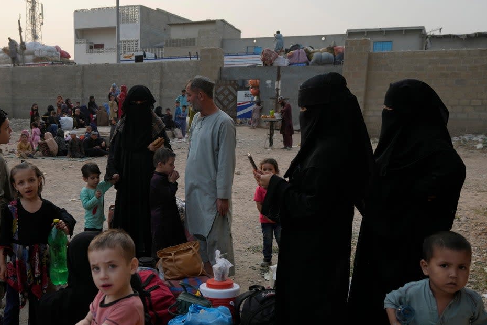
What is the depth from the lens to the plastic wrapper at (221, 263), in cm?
352.1
